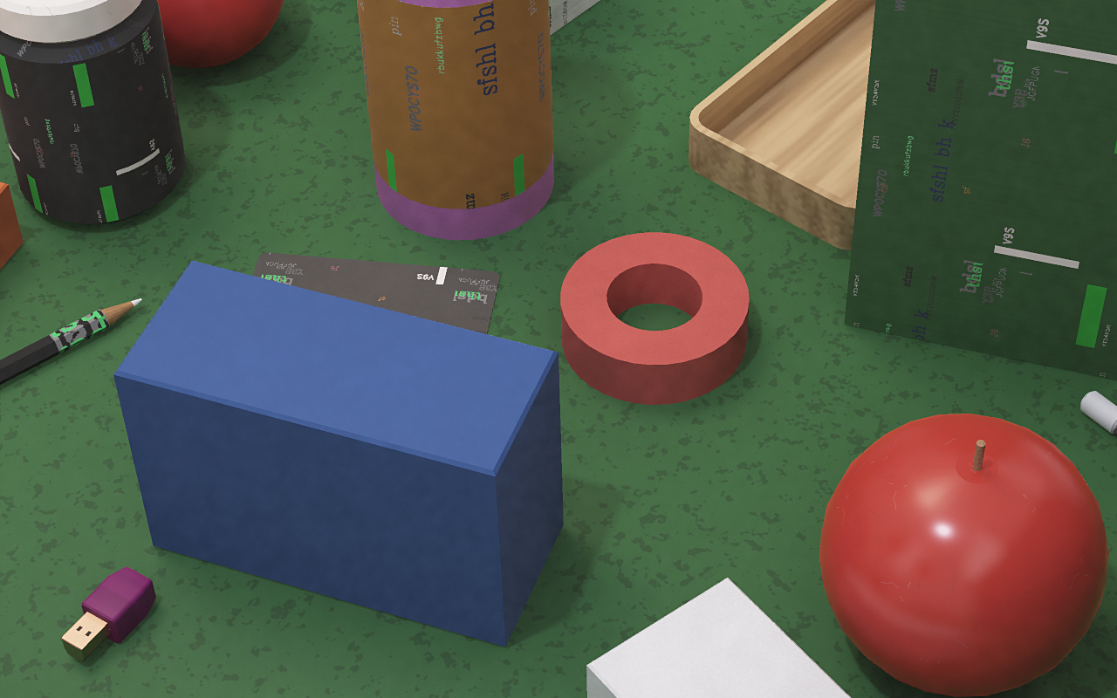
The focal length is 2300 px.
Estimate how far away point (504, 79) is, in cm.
76.8
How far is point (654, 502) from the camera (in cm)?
72.8
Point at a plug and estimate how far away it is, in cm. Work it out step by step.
Location: (110, 612)
Edges: (69, 654), (146, 577)
Size in pixels = √((146 − 69)² + (654 − 577)²) = 109 px
Physical size ≈ 3.2 cm
Distance = focal length × physical size / size in pixels = 2300 × 3.2 / 109 = 67.5 cm
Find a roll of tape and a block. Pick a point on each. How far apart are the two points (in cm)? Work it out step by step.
Roll of tape: pixel (654, 353), depth ≈ 74.7 cm
Block: pixel (346, 448), depth ≈ 64.8 cm
Gap in the image plane ≈ 9.5 cm
Depth gap = 74.7 − 64.8 = 9.9 cm
Straight-line distance = √(gap in the image plane² + depth gap²) = √(9.5² + 9.9²) = 13.7 cm
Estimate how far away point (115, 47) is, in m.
0.768
